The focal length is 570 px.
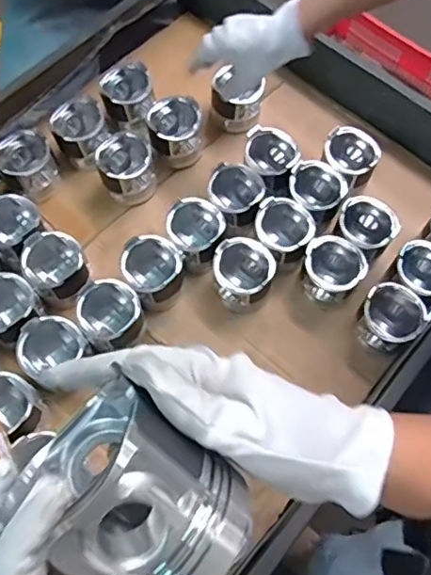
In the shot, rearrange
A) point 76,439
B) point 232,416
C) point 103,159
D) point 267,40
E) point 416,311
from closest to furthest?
point 232,416
point 76,439
point 267,40
point 416,311
point 103,159

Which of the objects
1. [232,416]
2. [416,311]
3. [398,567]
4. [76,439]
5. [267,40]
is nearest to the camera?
[232,416]

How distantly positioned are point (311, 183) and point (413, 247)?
0.594 ft

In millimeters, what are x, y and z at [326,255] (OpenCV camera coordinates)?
(163, -47, 832)

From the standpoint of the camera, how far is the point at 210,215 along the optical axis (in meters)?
0.829

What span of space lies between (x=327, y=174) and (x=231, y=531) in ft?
2.218

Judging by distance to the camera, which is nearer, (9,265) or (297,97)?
(9,265)

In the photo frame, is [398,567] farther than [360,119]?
No

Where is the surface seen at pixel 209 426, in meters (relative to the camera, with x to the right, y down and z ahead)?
(-0.002, 0.061, 0.251)

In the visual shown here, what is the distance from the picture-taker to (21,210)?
2.752 ft

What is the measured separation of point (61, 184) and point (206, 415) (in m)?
0.752

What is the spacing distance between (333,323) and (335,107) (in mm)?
423

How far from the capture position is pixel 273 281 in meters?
0.851

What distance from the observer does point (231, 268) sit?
84.9 centimetres

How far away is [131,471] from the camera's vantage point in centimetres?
23.7

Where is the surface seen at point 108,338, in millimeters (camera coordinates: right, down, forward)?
(-141, 67, 768)

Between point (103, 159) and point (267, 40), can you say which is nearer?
point (267, 40)

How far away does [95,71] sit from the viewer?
122.3cm

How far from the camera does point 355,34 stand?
185.9 cm

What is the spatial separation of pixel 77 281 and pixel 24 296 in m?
0.072

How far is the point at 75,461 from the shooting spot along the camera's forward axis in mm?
280

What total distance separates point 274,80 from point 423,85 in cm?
109.2

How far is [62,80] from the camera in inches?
36.91
